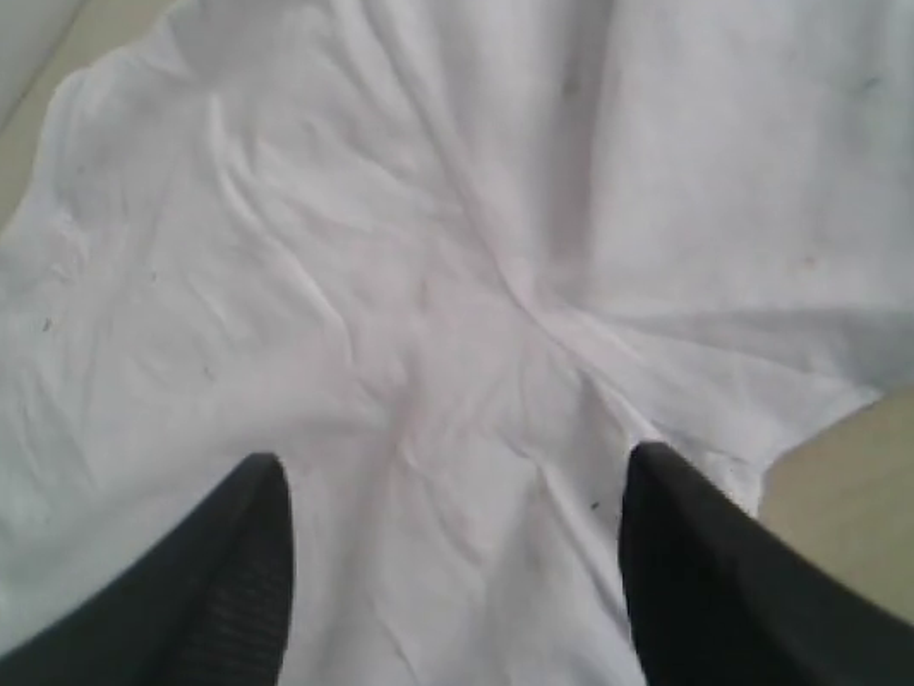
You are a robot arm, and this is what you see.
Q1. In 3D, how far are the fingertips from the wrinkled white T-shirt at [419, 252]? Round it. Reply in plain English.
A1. The fingertips are 13 centimetres from the wrinkled white T-shirt at [419, 252].

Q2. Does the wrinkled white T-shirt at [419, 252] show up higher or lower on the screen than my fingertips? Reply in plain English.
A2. The wrinkled white T-shirt at [419, 252] is higher in the image.

